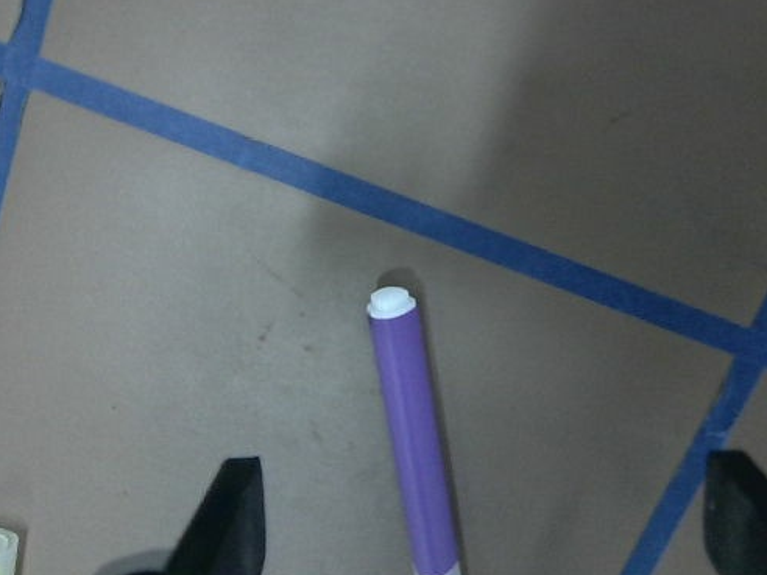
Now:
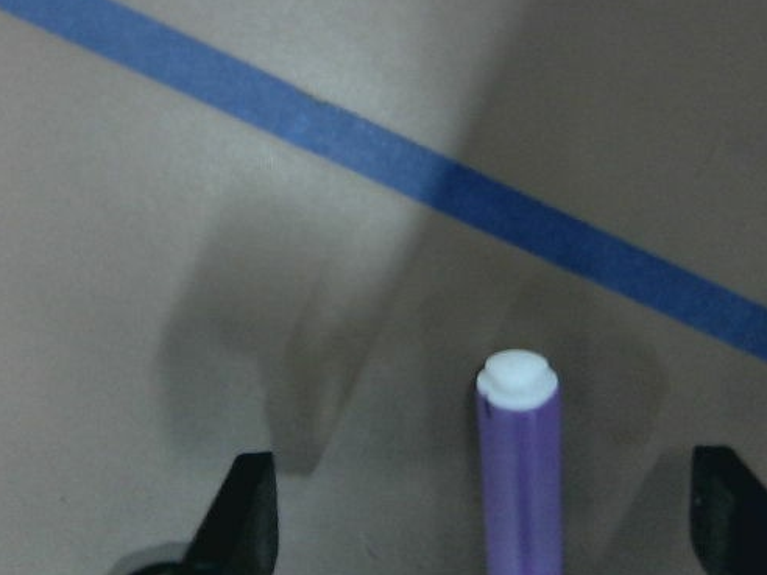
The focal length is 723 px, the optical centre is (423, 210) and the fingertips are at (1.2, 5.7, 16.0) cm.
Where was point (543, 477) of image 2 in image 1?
[413, 363]
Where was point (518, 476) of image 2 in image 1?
[397, 363]
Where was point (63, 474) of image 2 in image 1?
[113, 388]
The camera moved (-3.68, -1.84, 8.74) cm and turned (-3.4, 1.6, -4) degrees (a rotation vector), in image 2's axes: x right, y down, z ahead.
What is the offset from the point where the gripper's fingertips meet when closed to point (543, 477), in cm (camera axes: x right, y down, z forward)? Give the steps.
Match in image 1: (413, 363)
Lens distortion: small
Without the rotation = (413, 363) rotated by (3.4, -1.6, 4) degrees = (384, 317)
Parallax in y = 317 - 477 = -160 px
Pixels from centre = 317 - 210 = 107 px
Depth = (focal length × move down - pixels from centre × move ahead) / parallax = (723 × (-1.84) - 107 × 8.74) / (-160) = (-1330.32 - 935.18) / (-160) = -2265.5 / (-160) = 14.2 cm
Right of the camera = (x - centre x) × depth / focal length = (543 - 423) × 14.2 / 723 = 2.4 cm
Down from the camera = (y - centre y) × depth / focal length = (477 - 210) × 14.2 / 723 = 5.2 cm
From the fingertips = (right, down, depth) - fingertips = (2.4, 5.2, 14.2) - (1.2, 5.7, 16.0) = (1.2, -0.5, -1.8) cm
Would the fingertips close on that exact spot? yes
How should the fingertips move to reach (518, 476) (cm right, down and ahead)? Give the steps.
Match in image 1: (397, 363)
Lens distortion: small
Without the rotation = (397, 363) rotated by (3.4, -1.6, 4) degrees = (368, 316)
Parallax in y = 316 - 476 = -160 px
Pixels from centre = 316 - 210 = 106 px
Depth = (focal length × move down - pixels from centre × move ahead) / parallax = (723 × (-1.84) - 106 × 8.74) / (-160) = (-1330.32 - 926.44) / (-160) = -2256.76 / (-160) = 14.1 cm
Right of the camera = (x - centre x) × depth / focal length = (518 - 423) × 14.1 / 723 = 1.9 cm
Down from the camera = (y - centre y) × depth / focal length = (476 - 210) × 14.1 / 723 = 5.2 cm
From the fingertips = (right, down, depth) - fingertips = (1.9, 5.2, 14.1) - (1.2, 5.7, 16.0) = (0.7, -0.5, -1.9) cm
Would the fingertips close on that exact spot? yes
